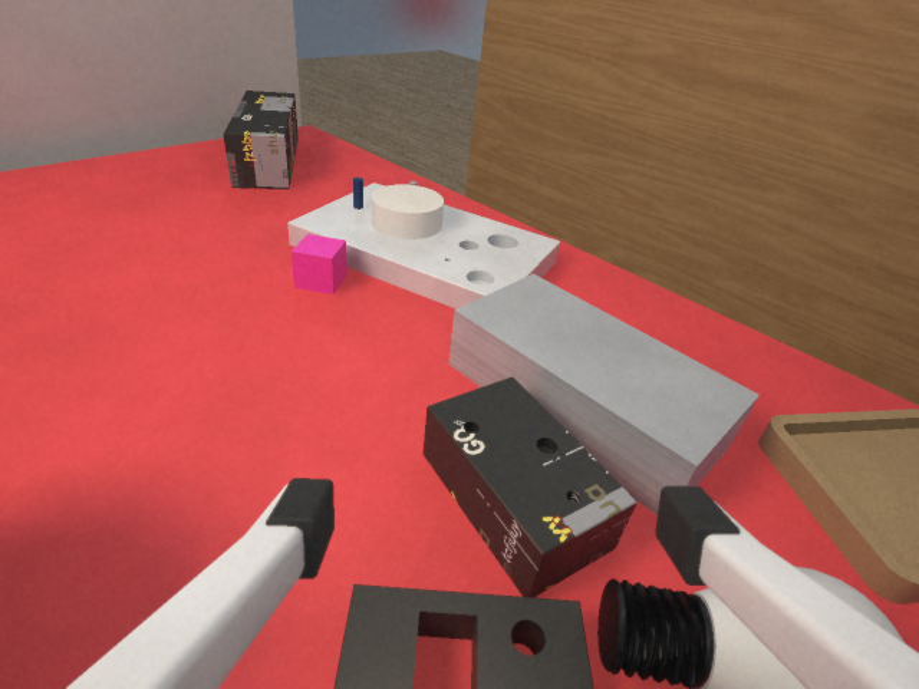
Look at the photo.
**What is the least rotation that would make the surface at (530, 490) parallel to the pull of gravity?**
90 degrees.

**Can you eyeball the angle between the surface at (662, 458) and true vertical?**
0 degrees.

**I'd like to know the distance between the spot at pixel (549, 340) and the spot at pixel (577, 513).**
3.7 inches.

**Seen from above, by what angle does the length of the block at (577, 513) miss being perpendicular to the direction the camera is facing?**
58 degrees.

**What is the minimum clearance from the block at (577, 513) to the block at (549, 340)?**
0.4 inches.

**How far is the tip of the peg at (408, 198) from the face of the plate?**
0.7 inches.

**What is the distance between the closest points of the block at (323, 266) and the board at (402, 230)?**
0.3 inches.

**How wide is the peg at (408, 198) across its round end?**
2.0 inches.

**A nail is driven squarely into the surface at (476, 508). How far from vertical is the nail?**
90 degrees.

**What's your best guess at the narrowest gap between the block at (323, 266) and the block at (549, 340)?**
3.7 inches.

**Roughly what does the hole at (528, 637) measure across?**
0.4 inches.

